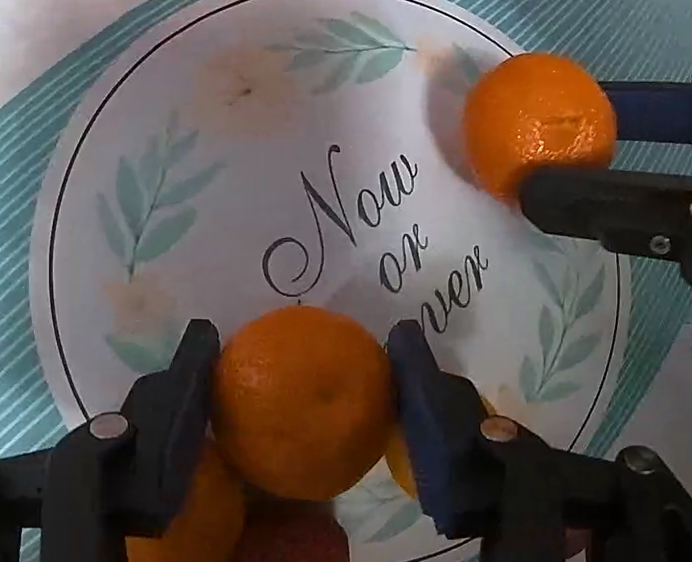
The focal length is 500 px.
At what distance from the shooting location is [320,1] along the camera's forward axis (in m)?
0.150

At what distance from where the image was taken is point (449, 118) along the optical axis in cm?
15.8

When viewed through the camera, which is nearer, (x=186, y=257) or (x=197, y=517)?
(x=197, y=517)

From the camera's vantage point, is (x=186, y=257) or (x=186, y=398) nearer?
(x=186, y=398)

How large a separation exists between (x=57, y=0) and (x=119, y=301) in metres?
0.106

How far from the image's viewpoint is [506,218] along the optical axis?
0.523 feet

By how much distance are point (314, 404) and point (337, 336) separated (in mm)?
17

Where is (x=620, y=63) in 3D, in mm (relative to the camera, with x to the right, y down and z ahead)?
(130, -94, 186)

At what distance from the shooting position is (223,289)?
0.442ft

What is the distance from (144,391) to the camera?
0.089 m

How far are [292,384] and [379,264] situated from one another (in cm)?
5.7

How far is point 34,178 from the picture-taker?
0.122 m

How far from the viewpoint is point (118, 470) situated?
2.83 inches

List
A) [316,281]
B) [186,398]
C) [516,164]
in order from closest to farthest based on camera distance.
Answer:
[186,398] → [516,164] → [316,281]

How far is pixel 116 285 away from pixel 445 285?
9.7cm

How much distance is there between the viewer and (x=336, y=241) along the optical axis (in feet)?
0.473

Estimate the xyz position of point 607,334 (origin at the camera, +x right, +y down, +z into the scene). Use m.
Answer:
(0.098, 0.023, 0.167)

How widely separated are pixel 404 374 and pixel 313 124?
82 mm

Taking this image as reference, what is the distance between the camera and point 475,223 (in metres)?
0.156

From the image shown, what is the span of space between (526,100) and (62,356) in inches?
5.61

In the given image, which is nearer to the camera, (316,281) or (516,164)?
(516,164)

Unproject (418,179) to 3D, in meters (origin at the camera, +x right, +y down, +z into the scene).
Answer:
(0.023, -0.031, 0.153)

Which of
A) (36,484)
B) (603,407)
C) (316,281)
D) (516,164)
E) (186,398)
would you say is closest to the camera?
(36,484)
